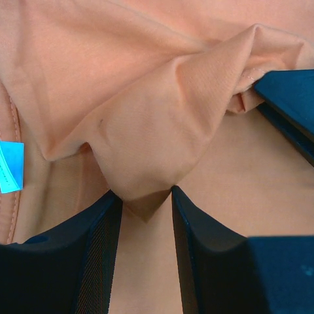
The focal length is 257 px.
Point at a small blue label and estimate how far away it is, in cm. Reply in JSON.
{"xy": [7, 165], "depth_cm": 12.7}
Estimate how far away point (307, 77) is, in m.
0.131
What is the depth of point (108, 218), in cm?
11.0
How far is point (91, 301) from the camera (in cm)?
8.2
